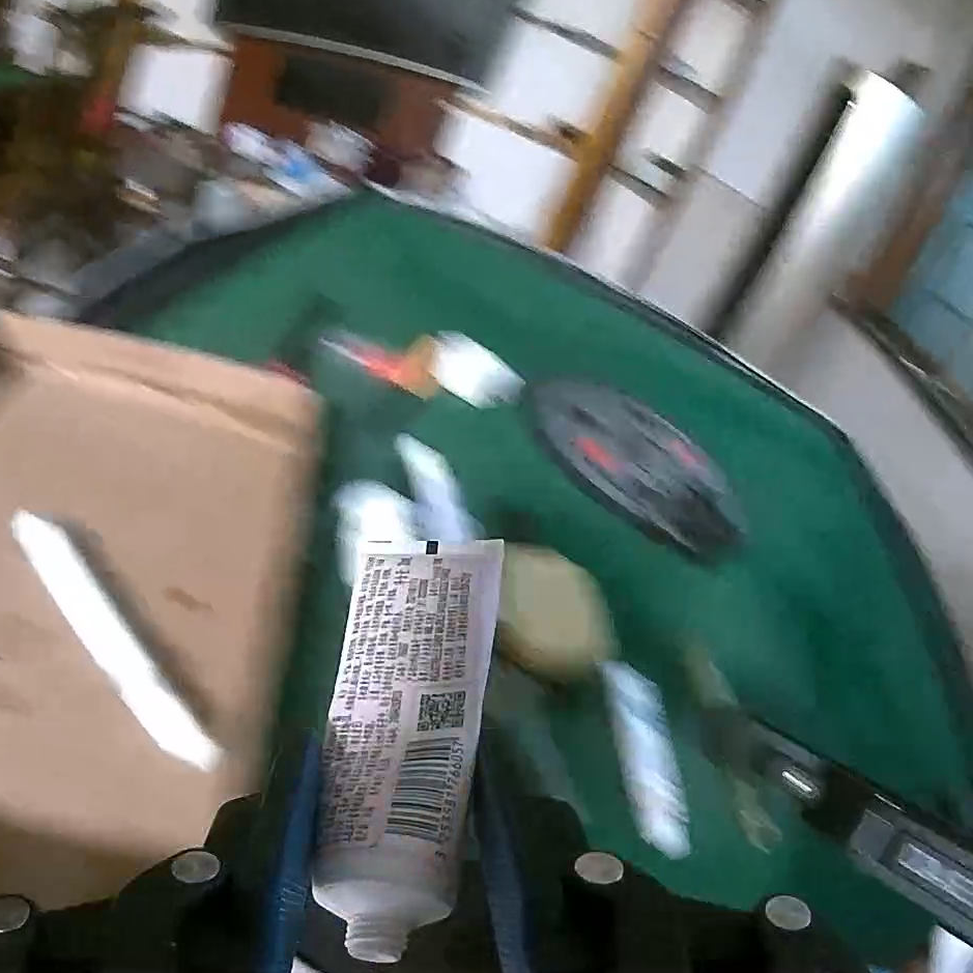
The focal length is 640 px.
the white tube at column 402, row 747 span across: 30mm
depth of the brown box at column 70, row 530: 267mm
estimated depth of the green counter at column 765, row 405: 750mm
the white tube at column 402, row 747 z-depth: 117mm
